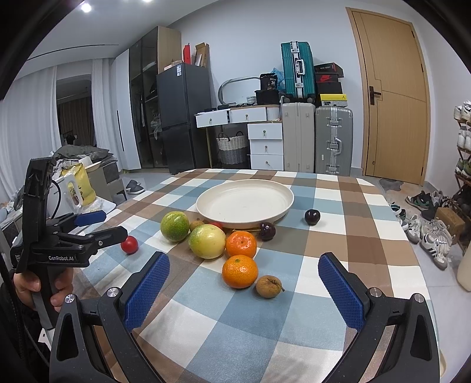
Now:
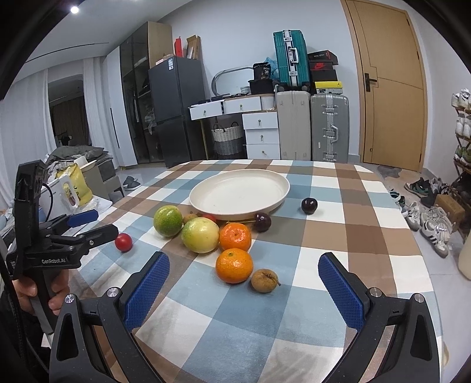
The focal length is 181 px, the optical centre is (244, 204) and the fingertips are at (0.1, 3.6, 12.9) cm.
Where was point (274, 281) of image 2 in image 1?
[278, 287]
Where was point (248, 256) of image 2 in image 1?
[254, 262]
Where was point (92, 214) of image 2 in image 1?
[99, 214]
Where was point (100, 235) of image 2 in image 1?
[109, 236]
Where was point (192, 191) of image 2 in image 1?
[198, 199]
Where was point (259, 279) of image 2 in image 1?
[263, 284]
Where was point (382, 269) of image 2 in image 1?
[380, 278]
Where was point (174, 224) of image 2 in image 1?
[181, 230]
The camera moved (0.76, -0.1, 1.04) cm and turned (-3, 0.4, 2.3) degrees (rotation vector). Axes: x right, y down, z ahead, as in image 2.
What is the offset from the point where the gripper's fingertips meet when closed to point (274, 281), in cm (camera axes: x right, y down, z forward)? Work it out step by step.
Same point in image 1: (278, 287)
Lens distortion: small
Corrected for the turn = (278, 287) rotated by (3, -0.4, -2.3) degrees = (279, 274)
Disparity in y = 274 − 281 = -7 px, too small to triangulate
Estimated depth ≈ 17.1 cm
Right of the camera ≈ 3.1 cm
Down from the camera ≈ 7.9 cm
Offset = (right, down, depth) − fingertips = (3.1, 7.9, 17.1) − (0.1, 3.6, 12.9) = (3.0, 4.3, 4.2) cm
Is that point where the fingertips would close? no
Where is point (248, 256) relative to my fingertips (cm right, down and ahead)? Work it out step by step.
Same point in image 1: (254, 262)
Lens distortion: small
Corrected for the turn = (254, 262) rotated by (3, -0.4, -2.3) degrees = (255, 251)
Disparity in x = 255 − 248 = 7 px, too small to triangulate
Estimated depth ≈ 19.9 cm
Right of the camera ≈ 0.5 cm
Down from the camera ≈ 5.9 cm
Offset = (right, down, depth) − fingertips = (0.5, 5.9, 19.9) − (0.1, 3.6, 12.9) = (0.4, 2.3, 7.0) cm
Is that point where the fingertips would close? no
